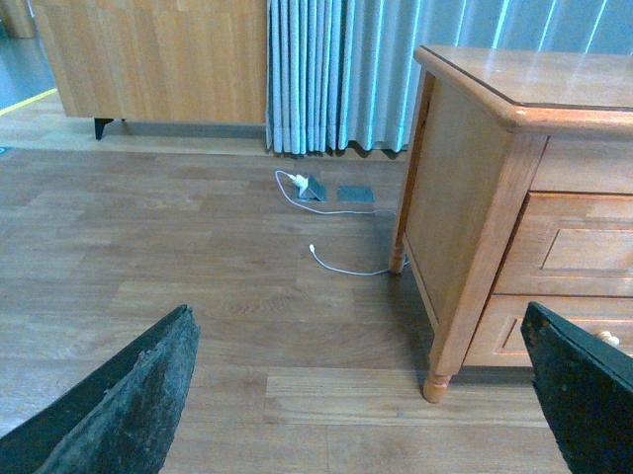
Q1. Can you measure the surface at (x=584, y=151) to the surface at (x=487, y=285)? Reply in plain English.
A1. Close to 19.1 cm.

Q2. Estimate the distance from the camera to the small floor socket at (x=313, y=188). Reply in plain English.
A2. Looks like 133.0 cm.

